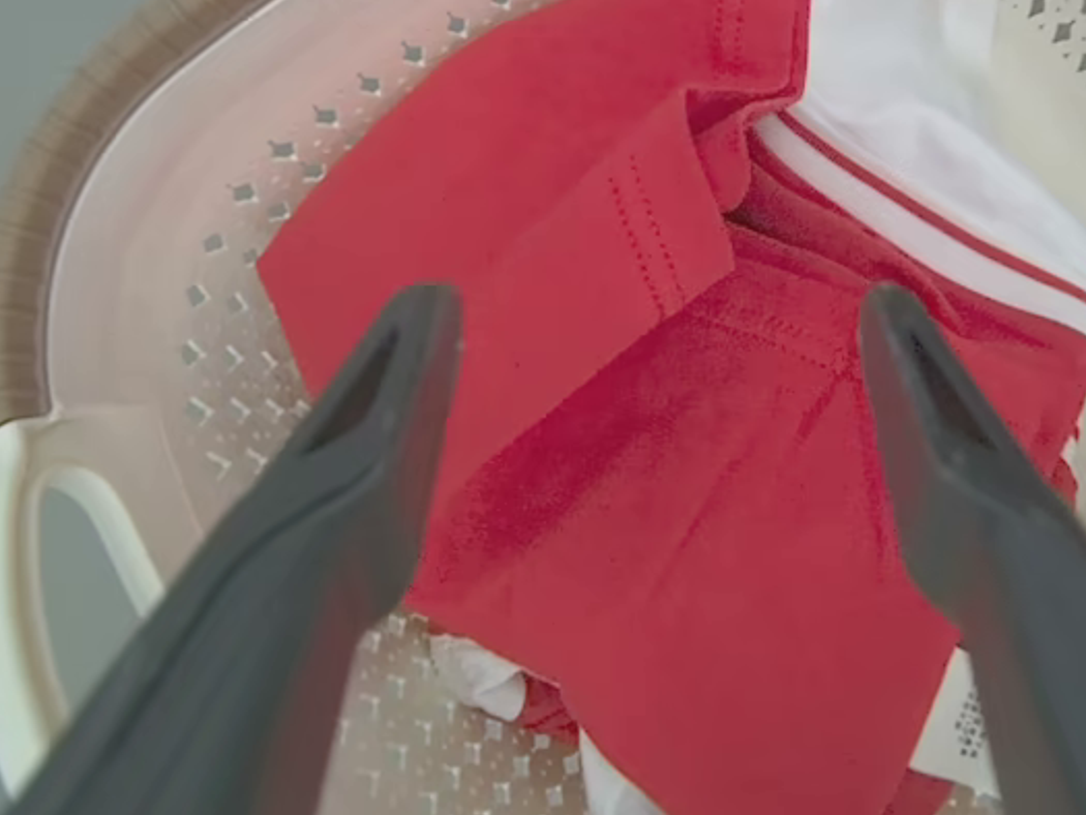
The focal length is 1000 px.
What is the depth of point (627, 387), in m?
0.21
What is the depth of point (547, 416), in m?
0.21
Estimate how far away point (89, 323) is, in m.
0.18
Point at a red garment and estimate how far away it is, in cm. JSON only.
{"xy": [658, 538], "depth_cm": 21.1}
